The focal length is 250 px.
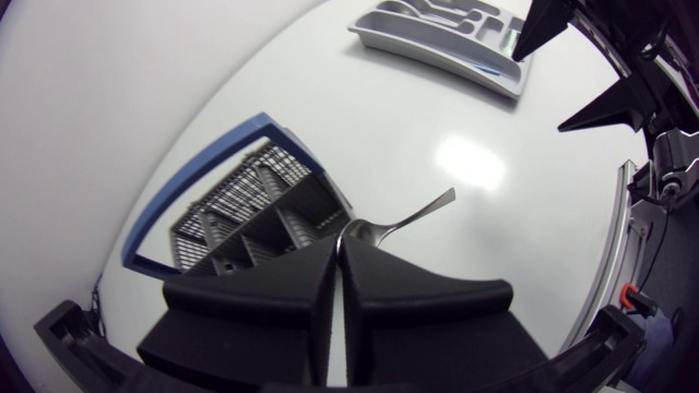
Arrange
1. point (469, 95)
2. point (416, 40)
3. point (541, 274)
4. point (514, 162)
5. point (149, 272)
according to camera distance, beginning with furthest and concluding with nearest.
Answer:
point (416, 40)
point (469, 95)
point (514, 162)
point (541, 274)
point (149, 272)

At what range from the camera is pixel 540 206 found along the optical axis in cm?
25.8

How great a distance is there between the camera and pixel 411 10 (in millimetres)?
451

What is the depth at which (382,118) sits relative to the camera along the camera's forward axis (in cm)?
39.1

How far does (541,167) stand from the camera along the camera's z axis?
0.278 m

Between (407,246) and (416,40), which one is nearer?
(407,246)

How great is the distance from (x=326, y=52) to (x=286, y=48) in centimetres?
13.2

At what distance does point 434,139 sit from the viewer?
35.0cm

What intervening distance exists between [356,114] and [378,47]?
176mm

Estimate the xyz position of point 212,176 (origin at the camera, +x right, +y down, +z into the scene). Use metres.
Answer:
(-0.255, -0.004, 0.453)

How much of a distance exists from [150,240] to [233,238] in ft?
1.295

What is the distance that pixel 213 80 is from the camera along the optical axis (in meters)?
0.574

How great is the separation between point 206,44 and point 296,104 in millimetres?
325

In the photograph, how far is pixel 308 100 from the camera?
458 mm

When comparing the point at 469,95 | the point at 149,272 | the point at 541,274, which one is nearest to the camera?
the point at 149,272

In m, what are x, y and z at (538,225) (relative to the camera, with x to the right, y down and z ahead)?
(0.270, 0.064, 0.250)

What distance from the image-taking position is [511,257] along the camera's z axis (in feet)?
0.815

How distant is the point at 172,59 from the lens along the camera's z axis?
45.0 cm

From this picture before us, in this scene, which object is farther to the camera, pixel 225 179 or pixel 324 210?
pixel 324 210

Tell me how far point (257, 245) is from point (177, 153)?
17.23 inches

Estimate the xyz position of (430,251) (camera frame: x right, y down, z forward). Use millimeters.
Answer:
(115, 93, 287)

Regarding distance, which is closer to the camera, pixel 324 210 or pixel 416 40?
pixel 324 210

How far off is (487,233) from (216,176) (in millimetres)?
474
